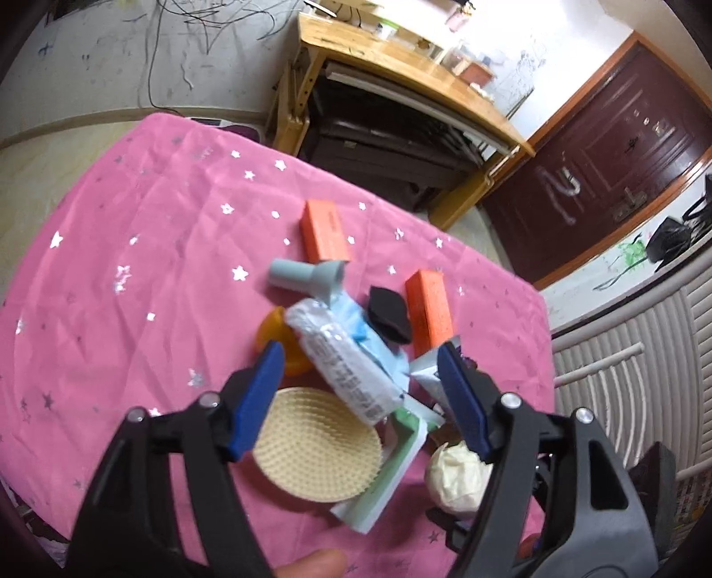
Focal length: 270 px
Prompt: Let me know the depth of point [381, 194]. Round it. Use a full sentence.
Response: The scene depth at point [381, 194] is 5 feet.

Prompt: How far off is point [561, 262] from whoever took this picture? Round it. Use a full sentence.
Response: The camera's distance to point [561, 262] comes out to 4 feet.

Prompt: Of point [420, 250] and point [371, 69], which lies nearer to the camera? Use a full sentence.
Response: In this photo, of point [420, 250] and point [371, 69], the one closer to the camera is point [420, 250].

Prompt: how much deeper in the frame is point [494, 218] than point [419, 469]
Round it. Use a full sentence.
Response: From the camera, point [494, 218] is more distant than point [419, 469] by 5 feet.

